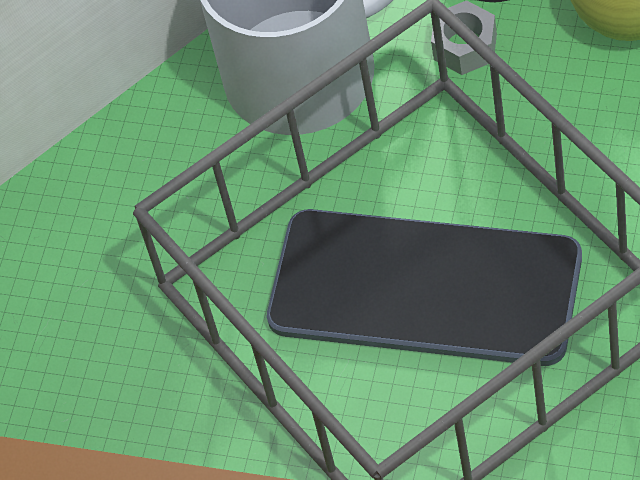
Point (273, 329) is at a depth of 4ft.
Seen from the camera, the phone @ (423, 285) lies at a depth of 4ft.
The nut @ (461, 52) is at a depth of 4ft.
